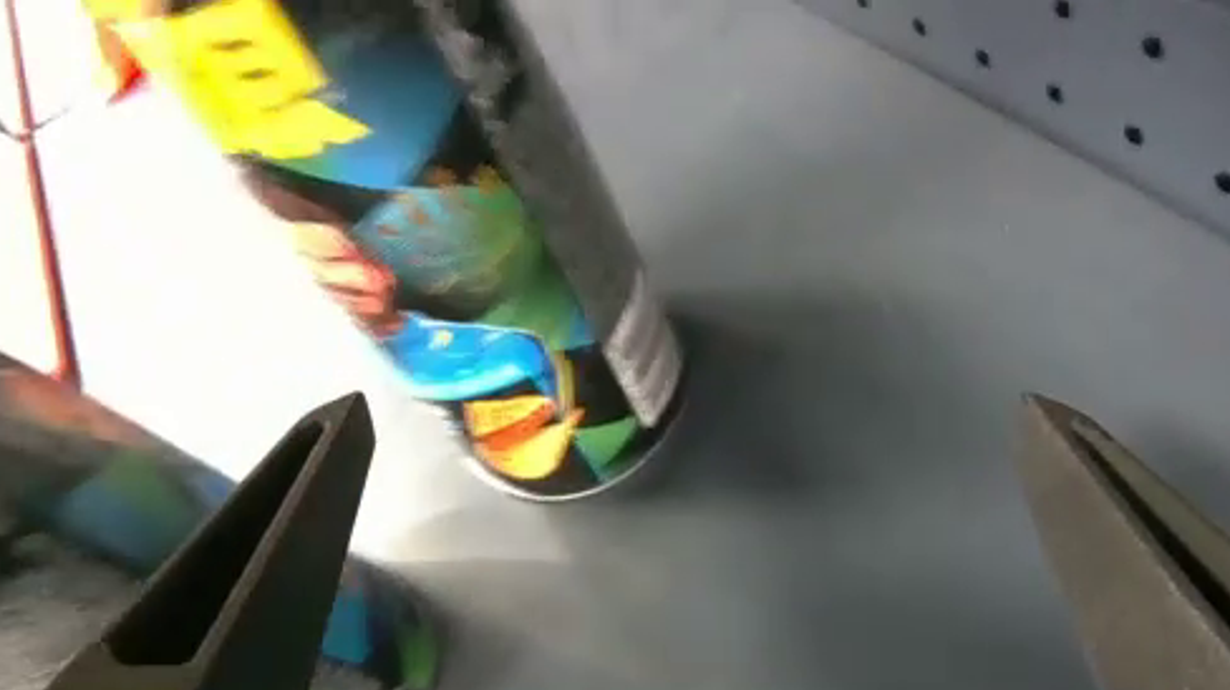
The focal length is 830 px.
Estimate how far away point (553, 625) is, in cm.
20.0
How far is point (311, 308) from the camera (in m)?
0.284
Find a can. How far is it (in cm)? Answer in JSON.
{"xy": [381, 107], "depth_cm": 11.8}
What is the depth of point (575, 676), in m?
0.191
